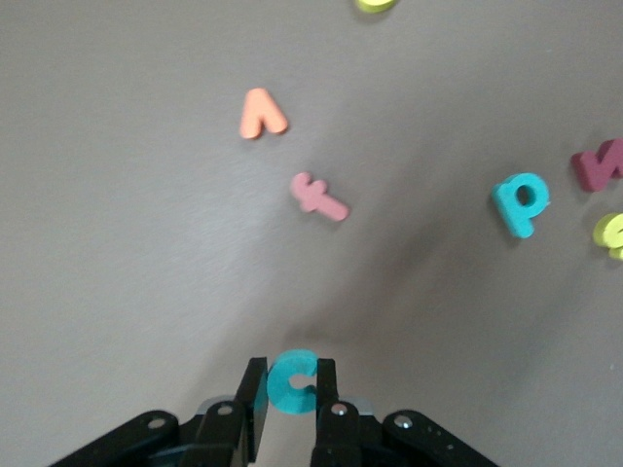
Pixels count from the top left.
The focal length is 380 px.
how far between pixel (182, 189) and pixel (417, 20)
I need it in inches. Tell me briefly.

The distance of pixel (182, 189) from pixel (417, 20) is about 6.0 inches.

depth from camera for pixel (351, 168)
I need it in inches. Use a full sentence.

As far as I can tell, pixel (351, 168) is 8.0 inches from the camera.

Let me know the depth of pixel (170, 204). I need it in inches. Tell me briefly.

Along the camera's viewing axis, pixel (170, 204) is 8.0 inches out.

